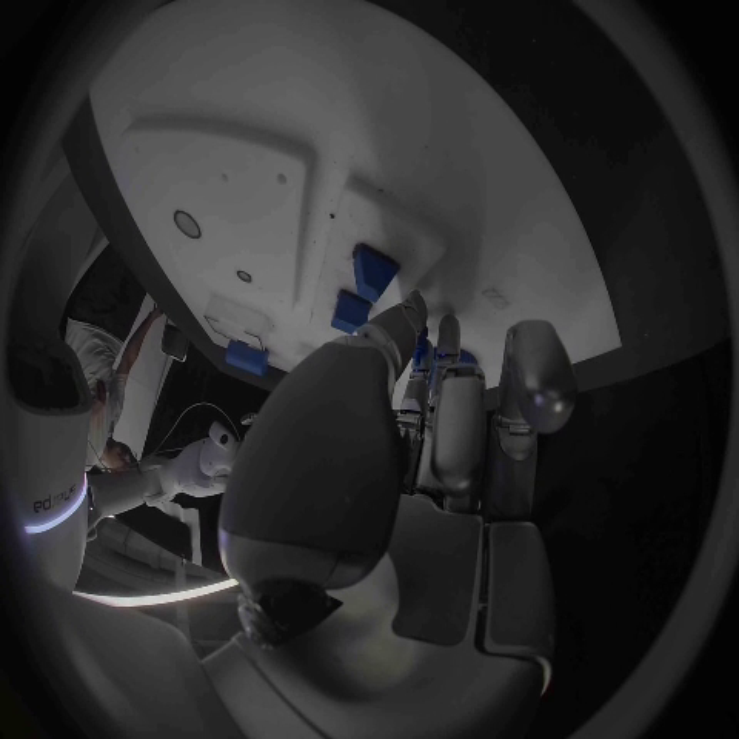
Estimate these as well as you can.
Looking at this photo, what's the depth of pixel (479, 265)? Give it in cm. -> Approx. 10.1cm.
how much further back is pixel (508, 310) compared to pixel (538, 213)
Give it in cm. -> Approx. 5.7cm.
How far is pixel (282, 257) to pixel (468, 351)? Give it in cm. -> Approx. 16.1cm.
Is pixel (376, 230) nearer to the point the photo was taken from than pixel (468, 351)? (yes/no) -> Yes.
